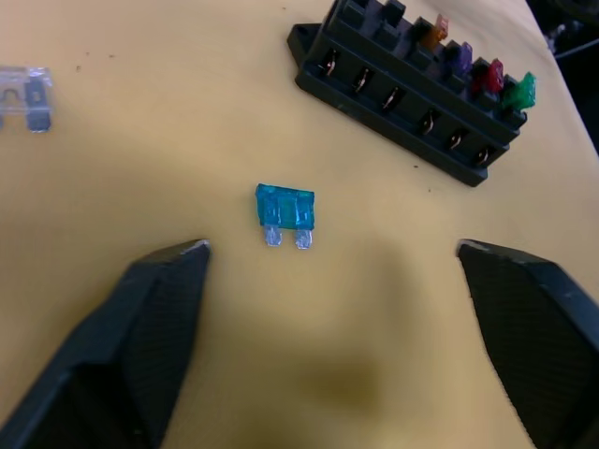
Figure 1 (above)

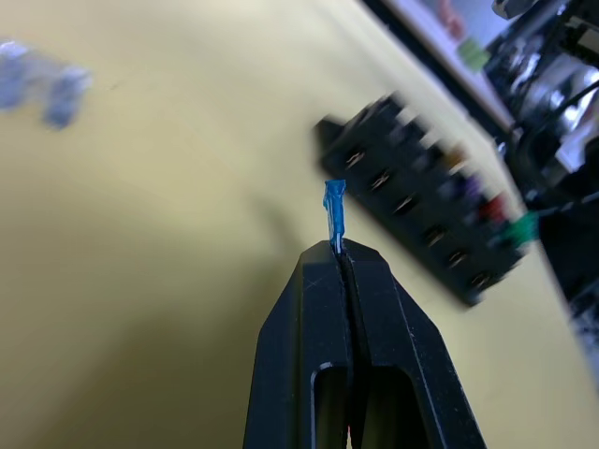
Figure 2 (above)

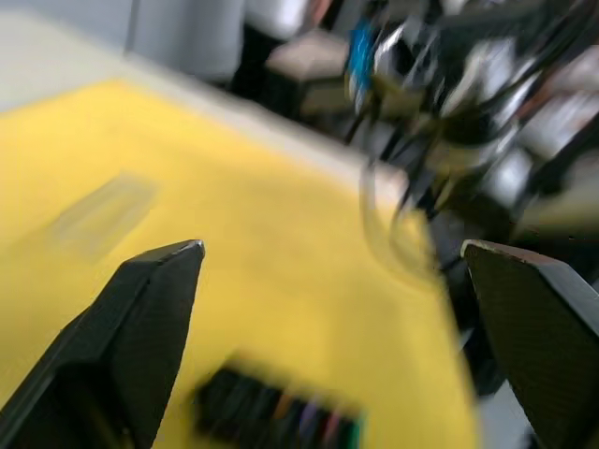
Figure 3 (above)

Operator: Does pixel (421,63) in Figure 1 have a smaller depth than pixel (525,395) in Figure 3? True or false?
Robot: false
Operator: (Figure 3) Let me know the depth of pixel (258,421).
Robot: 20.7 centimeters
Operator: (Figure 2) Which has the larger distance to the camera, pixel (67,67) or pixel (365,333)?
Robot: pixel (67,67)
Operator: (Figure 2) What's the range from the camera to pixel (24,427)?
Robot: 6.3 centimeters
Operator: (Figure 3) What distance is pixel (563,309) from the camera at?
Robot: 6.4 centimeters
